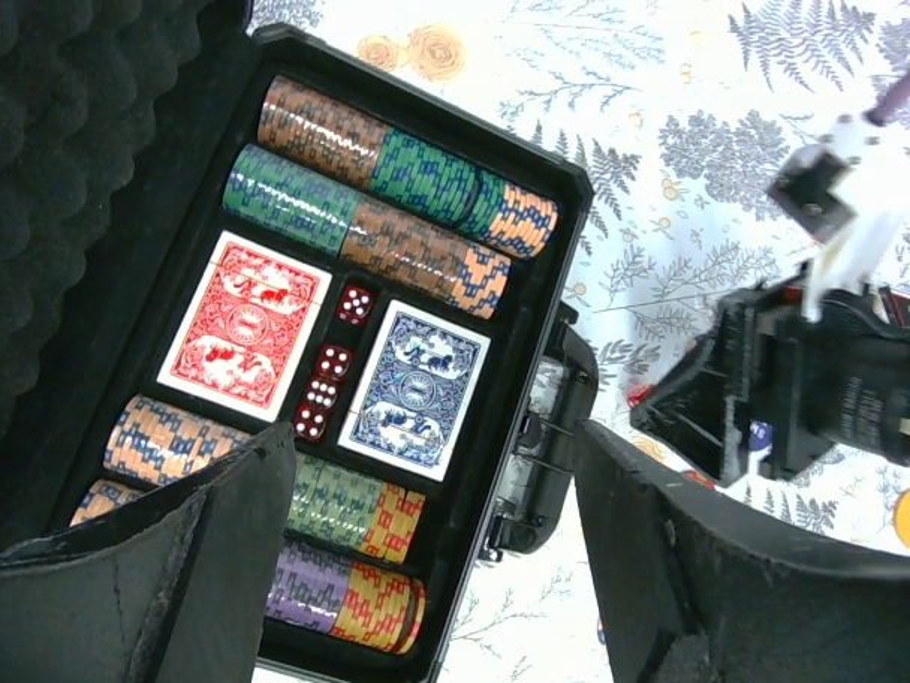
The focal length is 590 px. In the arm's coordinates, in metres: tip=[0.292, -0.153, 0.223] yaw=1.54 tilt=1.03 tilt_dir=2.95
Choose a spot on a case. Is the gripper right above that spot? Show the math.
Case: at (96, 83)
Spot straight below the gripper: (351, 442)
Error right in the picture ≈ -0.113 m
Error up in the picture ≈ 0.140 m
Picture right, in the arm's axes = (cos(yaw), sin(yaw)) = (cos(1.54), sin(1.54)) = (0.031, 1.000)
Picture up, in the arm's axes = (-sin(yaw), cos(yaw)) = (-1.000, 0.031)
Move = error right × picture right + error up × picture up = -0.113 × (0.031, 1.000) + 0.140 × (-1.000, 0.031) = (-0.144, -0.109) m
Target = tip + move = (0.292, -0.153) + (-0.144, -0.109) = (0.148, -0.262) m
Length of the move = √((-0.144)² + (-0.109)²) = 0.181 m
Lined up (within 0.02 m)? 0.181 ≥ 0.02, so no
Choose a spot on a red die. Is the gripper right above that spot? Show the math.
Red die: at (356, 300)
Spot straight below the gripper: (351, 442)
Error right in the picture ≈ 0.001 m
Error up in the picture ≈ 0.082 m
Picture right, in the arm's axes = (cos(yaw), sin(yaw)) = (cos(1.54), sin(1.54)) = (0.031, 1.000)
Picture up, in the arm's axes = (-sin(yaw), cos(yaw)) = (-1.000, 0.031)
Move = error right × picture right + error up × picture up = 0.001 × (0.031, 1.000) + 0.082 × (-1.000, 0.031) = (-0.082, 0.004) m
Target = tip + move = (0.292, -0.153) + (-0.082, 0.004) = (0.210, -0.149) m
Length of the move = √((-0.082)² + 0.004²) = 0.082 m
Lined up (within 0.02 m)? 0.082 ≥ 0.02, so no
